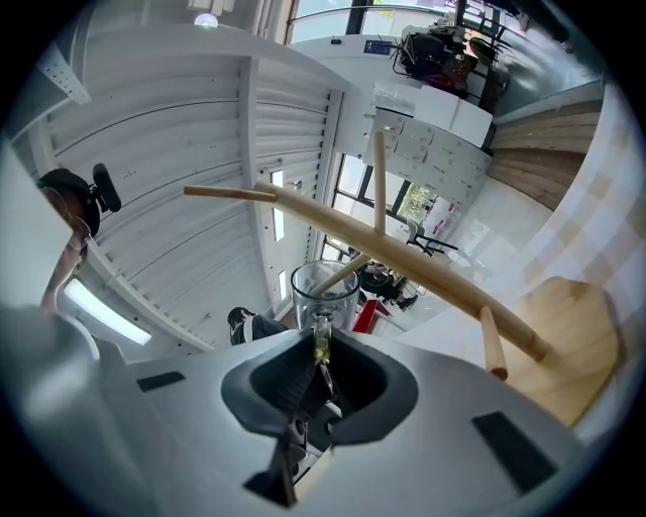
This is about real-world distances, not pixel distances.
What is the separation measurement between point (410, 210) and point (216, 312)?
4577mm

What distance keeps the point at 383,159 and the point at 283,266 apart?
416.8 centimetres

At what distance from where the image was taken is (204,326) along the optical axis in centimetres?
240.8

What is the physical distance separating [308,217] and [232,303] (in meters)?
3.551

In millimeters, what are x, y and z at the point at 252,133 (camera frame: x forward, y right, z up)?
(1404, -805, 1422)

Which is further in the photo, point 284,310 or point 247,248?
point 284,310

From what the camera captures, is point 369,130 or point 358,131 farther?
point 358,131

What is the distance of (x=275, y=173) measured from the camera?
1840mm

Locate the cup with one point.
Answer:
[326,296]

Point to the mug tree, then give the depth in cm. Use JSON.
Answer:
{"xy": [404, 261], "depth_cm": 9.5}

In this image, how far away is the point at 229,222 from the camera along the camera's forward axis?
2.044 meters

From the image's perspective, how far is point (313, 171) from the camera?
310.2 centimetres

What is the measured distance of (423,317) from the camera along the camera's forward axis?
1.784 meters

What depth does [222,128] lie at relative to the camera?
1241mm

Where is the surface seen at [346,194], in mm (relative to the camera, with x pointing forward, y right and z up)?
(3586, 612, 1516)

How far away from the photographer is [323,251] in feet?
17.089

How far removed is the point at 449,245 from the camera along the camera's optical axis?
5.590 ft

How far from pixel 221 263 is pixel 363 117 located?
3.601 metres

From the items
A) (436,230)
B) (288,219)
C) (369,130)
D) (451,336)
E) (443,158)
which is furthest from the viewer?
(288,219)
